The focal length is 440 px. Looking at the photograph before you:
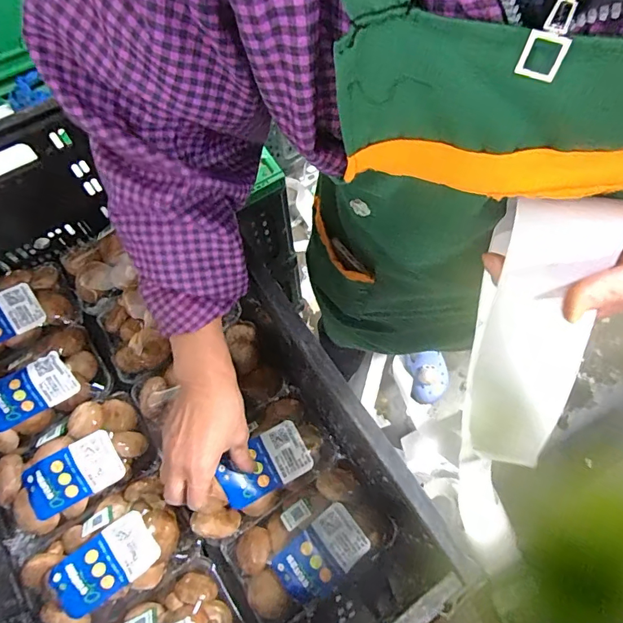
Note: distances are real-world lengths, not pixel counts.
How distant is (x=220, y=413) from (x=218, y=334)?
0.241 feet

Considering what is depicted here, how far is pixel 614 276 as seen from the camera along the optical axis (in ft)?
0.78

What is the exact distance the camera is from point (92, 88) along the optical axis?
0.30 metres

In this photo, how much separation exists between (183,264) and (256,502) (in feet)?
0.91

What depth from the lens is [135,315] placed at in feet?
1.84

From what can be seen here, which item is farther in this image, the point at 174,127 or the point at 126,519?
the point at 126,519

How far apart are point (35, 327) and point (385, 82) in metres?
0.56

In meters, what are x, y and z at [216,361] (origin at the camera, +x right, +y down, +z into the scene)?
(-0.087, 0.046, 0.403)

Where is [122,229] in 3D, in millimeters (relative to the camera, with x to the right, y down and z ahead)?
(-151, -66, 356)

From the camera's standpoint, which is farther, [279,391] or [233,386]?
[279,391]

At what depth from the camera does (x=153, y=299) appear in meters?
0.38

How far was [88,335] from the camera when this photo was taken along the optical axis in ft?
1.98

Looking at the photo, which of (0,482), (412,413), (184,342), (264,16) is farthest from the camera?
(412,413)

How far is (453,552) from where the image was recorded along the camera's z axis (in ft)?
1.00

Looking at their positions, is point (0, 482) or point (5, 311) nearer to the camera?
point (0, 482)

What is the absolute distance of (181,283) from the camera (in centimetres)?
36.2

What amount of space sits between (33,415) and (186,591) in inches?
10.86

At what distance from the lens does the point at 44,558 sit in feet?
1.51

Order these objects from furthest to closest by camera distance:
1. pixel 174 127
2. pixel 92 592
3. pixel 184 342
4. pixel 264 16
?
pixel 92 592 > pixel 184 342 > pixel 174 127 > pixel 264 16

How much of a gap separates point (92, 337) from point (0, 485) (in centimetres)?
19.9

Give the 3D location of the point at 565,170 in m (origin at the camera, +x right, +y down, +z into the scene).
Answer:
(0.129, -0.071, 0.220)

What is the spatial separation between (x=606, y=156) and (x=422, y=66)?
102 mm

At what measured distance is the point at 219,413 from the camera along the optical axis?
1.325ft
